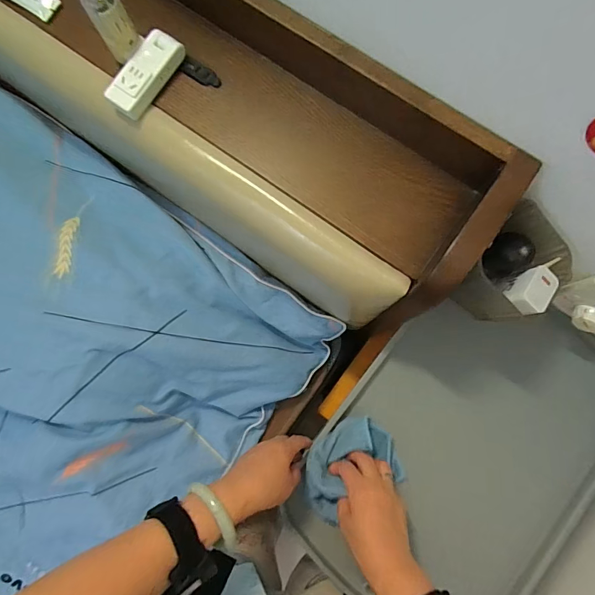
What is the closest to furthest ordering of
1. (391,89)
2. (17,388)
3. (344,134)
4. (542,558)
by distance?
1. (391,89)
2. (344,134)
3. (542,558)
4. (17,388)

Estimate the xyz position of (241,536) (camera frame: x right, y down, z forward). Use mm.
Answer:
(-95, 410, 685)

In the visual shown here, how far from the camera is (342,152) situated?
1.356ft

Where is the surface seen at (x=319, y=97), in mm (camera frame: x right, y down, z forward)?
(24, -212, 422)

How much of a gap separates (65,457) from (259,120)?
1.754 feet

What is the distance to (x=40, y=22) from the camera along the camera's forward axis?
448mm

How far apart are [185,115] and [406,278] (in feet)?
0.953

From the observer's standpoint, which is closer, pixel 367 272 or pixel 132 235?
pixel 367 272

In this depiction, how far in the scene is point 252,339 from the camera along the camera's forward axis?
0.617 m

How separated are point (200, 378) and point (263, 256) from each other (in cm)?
20.4

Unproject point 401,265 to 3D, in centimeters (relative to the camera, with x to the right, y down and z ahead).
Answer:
(10.2, -3.1, 39.3)

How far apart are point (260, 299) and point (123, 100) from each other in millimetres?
310

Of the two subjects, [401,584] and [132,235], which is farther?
[132,235]

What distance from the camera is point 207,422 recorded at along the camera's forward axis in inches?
25.14

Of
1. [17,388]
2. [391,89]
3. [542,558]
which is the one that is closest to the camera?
[391,89]

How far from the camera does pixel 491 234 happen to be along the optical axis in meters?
0.338

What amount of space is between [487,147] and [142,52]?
35.6 centimetres

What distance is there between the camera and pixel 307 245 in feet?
1.381

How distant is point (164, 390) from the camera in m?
0.597

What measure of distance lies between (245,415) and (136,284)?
0.864ft

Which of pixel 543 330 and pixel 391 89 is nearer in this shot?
pixel 391 89

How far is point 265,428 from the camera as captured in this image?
0.656 m

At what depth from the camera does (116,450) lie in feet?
1.971
